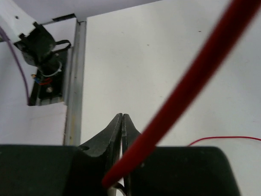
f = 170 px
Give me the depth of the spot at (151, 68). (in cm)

47.0 cm

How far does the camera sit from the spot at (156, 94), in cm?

42.0 cm

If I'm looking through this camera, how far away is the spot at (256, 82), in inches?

15.4 in

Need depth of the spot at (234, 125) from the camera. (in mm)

346 mm

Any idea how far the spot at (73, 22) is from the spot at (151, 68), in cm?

41.5 cm

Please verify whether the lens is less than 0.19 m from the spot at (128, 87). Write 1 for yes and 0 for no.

0

